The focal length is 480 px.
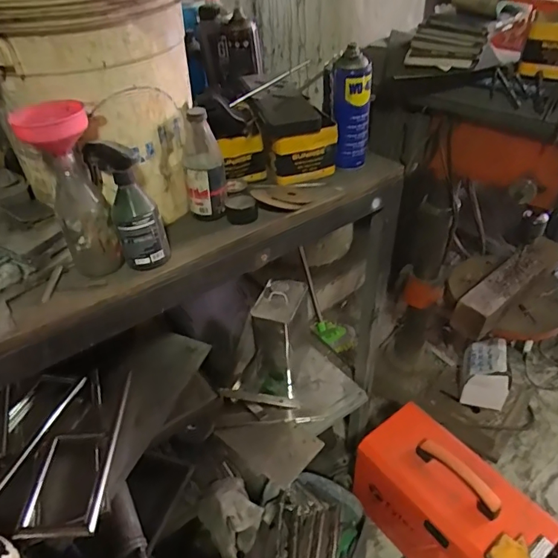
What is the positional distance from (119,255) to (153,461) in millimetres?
535

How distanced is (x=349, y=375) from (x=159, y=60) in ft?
3.31

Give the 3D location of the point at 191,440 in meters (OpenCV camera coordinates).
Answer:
(-0.210, 0.388, 1.143)

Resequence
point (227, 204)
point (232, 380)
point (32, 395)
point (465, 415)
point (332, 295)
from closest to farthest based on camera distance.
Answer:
point (227, 204)
point (32, 395)
point (232, 380)
point (465, 415)
point (332, 295)

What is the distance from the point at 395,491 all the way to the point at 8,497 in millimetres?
871

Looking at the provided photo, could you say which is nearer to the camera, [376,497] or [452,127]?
[452,127]

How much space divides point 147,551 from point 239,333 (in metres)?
0.62

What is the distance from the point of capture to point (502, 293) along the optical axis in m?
1.22

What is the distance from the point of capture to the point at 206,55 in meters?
1.09

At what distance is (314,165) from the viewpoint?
844 millimetres

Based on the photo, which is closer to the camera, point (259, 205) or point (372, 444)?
point (259, 205)

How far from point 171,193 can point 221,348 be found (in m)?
0.66

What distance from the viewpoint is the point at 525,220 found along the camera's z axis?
45.89 inches

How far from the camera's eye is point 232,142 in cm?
79.9

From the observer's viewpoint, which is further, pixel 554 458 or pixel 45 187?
pixel 554 458

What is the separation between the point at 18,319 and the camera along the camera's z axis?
600 millimetres

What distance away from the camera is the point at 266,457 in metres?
1.14

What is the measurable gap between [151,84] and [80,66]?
0.09m

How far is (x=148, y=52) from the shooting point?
60.2 cm

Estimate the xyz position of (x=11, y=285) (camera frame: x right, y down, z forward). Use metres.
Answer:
(-0.361, 0.009, 0.642)

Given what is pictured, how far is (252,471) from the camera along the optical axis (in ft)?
3.73

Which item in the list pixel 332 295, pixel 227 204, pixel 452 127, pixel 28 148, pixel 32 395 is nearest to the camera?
pixel 28 148

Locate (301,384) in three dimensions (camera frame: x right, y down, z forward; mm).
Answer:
(63, 294, 1326)
